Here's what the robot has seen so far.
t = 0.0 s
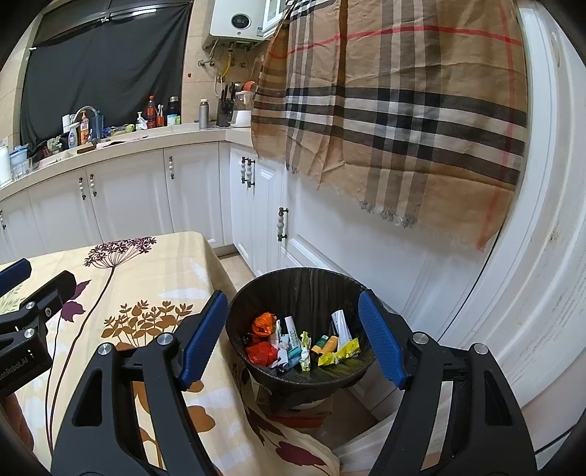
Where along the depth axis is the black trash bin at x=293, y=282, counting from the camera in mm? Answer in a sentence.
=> Measured from the camera, the black trash bin at x=293, y=282 is 482 mm away.
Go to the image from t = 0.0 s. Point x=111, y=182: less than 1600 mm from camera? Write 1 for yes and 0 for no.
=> 1
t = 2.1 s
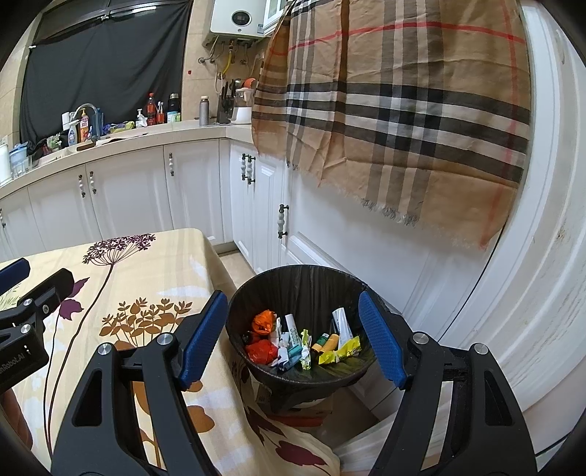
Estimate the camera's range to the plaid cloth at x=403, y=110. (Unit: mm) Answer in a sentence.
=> In camera coordinates, the plaid cloth at x=403, y=110 has a depth of 265 mm.
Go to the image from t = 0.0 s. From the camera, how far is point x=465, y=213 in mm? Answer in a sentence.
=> Point x=465, y=213 is at a depth of 242 mm.
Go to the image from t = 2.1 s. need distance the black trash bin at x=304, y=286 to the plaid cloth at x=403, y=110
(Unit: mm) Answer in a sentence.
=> The distance from the black trash bin at x=304, y=286 to the plaid cloth at x=403, y=110 is 386 mm.
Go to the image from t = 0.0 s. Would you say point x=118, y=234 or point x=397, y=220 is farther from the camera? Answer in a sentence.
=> Of point x=118, y=234 and point x=397, y=220, the one farther from the camera is point x=118, y=234.
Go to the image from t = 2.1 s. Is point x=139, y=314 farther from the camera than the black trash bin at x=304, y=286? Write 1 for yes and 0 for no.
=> 0
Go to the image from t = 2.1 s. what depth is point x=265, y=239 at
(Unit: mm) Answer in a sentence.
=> The image puts point x=265, y=239 at a depth of 937 mm.
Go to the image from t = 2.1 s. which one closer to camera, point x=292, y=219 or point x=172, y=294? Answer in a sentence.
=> Looking at point x=292, y=219 and point x=172, y=294, what sits nearer the lens is point x=172, y=294.
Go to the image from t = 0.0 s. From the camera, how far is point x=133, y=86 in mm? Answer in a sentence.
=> Relative to the camera, point x=133, y=86 sits at a depth of 1040 mm.
